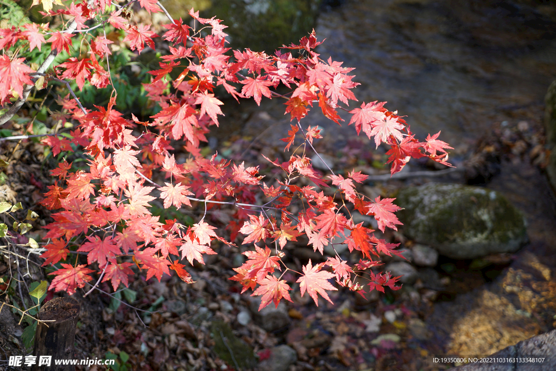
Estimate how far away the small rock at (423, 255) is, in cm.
355.9
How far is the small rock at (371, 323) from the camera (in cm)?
310.4
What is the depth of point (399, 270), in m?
3.439
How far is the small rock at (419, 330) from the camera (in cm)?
310.4
